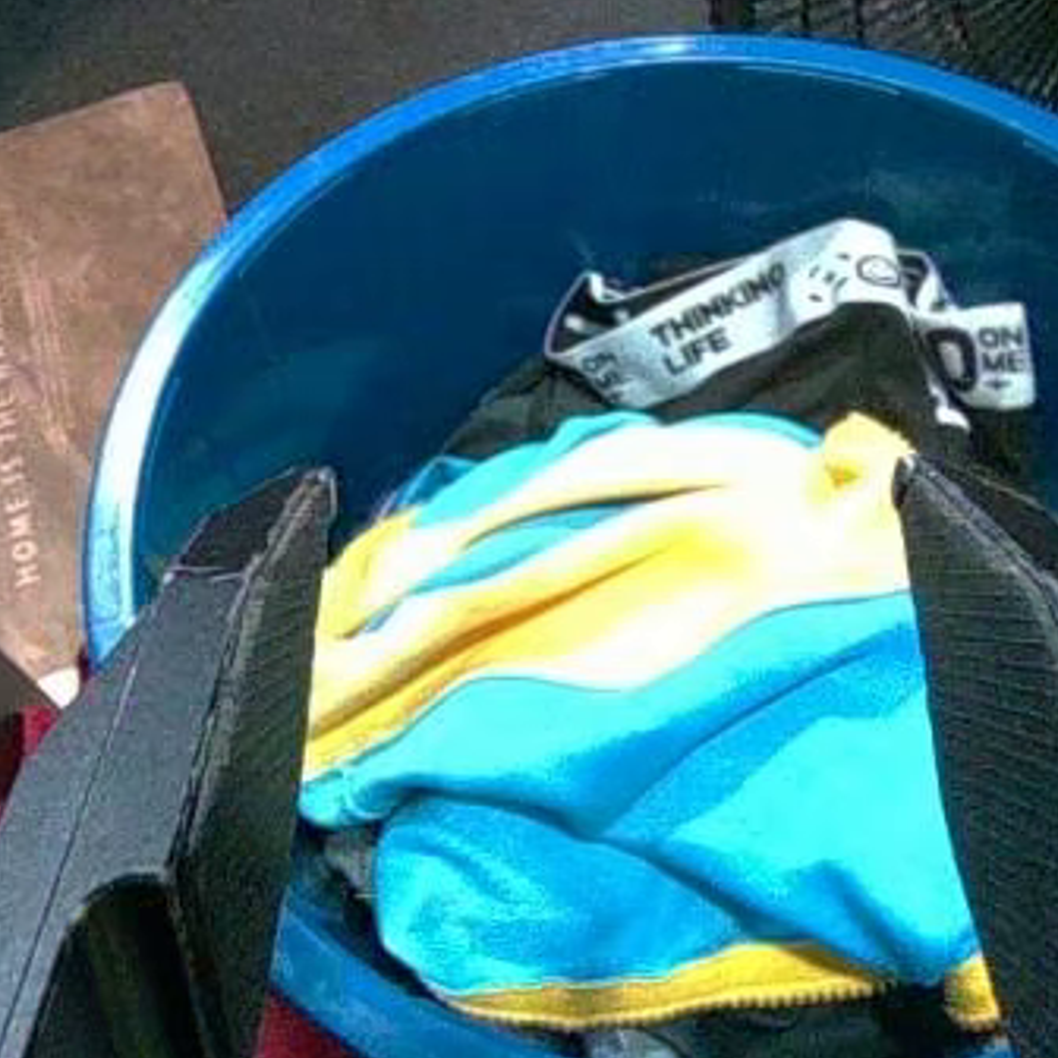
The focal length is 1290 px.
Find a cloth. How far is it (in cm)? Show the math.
Location: (618, 713)
Edge pixels: (643, 416), (648, 1021)
Size in the image = sqrt((648 - 643)^2 + (1021 - 416)^2) = 605 px
True size ≈ 16.0 cm
Depth = focal length * true size / size in the image = 1290 * 16.0 / 605 = 34.1 cm
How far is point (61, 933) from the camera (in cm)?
6.6
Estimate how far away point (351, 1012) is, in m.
0.245
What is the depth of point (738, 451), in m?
0.365
